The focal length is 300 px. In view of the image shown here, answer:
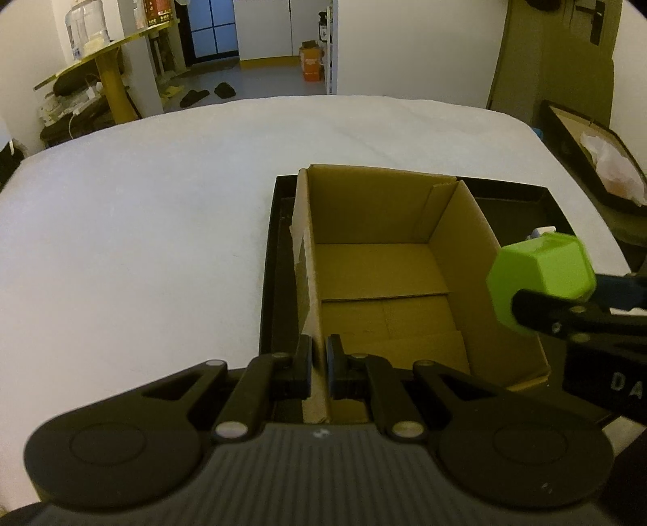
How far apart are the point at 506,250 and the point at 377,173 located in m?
0.137

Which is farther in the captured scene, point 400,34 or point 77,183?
point 400,34

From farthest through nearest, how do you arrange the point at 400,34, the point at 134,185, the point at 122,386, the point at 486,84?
the point at 486,84 > the point at 400,34 > the point at 134,185 > the point at 122,386

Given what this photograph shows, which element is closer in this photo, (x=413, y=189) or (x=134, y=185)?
(x=413, y=189)

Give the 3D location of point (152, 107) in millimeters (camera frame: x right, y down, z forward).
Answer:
(-1034, -998, 1448)

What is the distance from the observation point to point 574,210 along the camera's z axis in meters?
0.382

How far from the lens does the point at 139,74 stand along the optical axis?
3.988ft

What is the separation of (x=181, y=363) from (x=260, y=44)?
9.087ft

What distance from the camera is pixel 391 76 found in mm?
1344

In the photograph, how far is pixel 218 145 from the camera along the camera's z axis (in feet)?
1.597

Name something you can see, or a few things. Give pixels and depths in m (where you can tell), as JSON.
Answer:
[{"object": "open cardboard box", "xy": [387, 227], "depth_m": 0.289}, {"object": "white bag", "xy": [605, 162]}, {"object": "black tray", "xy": [269, 259], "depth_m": 0.301}, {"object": "white table", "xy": [142, 221], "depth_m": 0.370}]

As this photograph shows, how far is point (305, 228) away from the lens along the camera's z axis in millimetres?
197

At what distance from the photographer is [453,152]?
0.467m

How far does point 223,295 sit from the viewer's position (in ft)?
0.974

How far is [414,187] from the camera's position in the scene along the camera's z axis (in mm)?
256

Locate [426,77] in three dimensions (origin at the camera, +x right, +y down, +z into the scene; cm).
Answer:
(58.4, -105.1, 132.6)

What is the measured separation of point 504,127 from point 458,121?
13.1cm

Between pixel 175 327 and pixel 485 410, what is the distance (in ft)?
0.933
